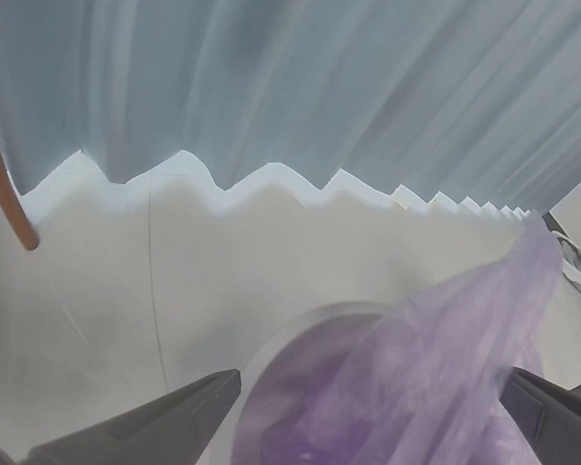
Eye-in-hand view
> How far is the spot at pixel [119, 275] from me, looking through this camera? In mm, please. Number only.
387
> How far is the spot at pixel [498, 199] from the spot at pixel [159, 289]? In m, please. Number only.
1.282
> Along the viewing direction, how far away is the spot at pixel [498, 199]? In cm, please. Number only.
97.9
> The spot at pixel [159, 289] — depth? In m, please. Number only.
0.398
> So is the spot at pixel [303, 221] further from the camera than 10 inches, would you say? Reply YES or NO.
YES
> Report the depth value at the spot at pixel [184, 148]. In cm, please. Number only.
53.5
